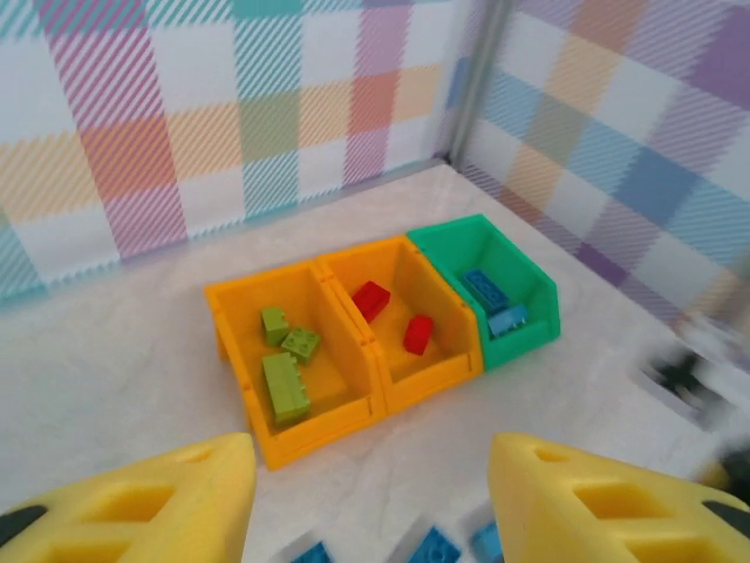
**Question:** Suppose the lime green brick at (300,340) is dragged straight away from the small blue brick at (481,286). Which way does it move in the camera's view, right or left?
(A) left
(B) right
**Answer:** A

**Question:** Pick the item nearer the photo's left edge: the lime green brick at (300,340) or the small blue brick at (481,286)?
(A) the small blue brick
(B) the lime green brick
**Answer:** B

